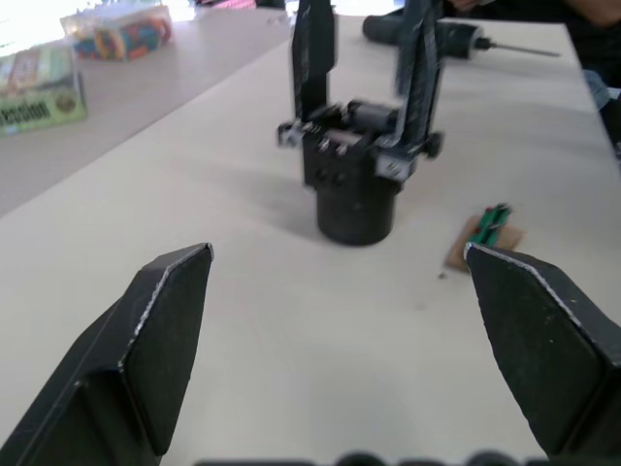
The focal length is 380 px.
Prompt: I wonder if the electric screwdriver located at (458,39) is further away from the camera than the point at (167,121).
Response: Yes.

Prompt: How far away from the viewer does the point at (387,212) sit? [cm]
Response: 22 cm or so.

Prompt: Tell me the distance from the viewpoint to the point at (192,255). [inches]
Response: Estimated at 4 in.

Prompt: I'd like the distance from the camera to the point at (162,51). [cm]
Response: 56 cm.

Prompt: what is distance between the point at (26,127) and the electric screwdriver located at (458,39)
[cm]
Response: approx 46 cm

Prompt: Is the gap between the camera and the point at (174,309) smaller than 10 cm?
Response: Yes.

